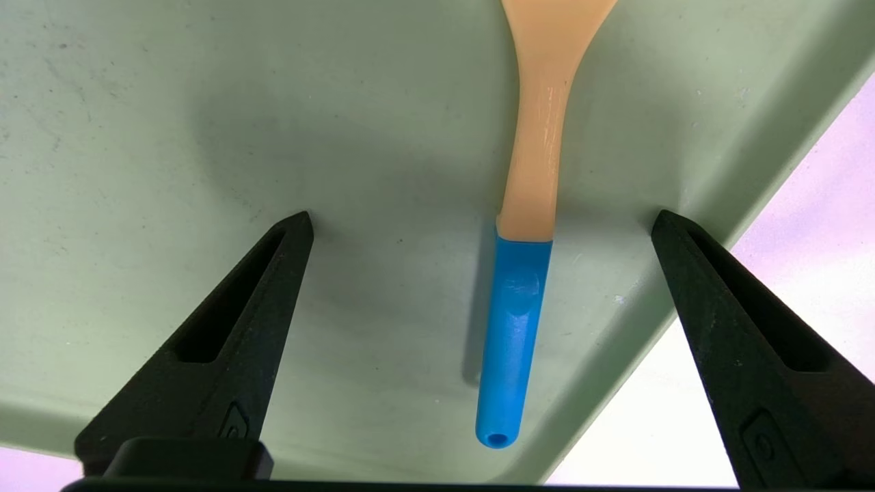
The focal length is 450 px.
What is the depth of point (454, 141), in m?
0.111
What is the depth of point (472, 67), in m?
0.102
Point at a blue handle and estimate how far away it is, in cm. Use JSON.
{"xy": [521, 257], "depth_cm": 11.2}
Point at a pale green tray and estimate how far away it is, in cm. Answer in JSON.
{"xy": [205, 117], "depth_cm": 10.9}
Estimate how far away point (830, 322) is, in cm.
14.1
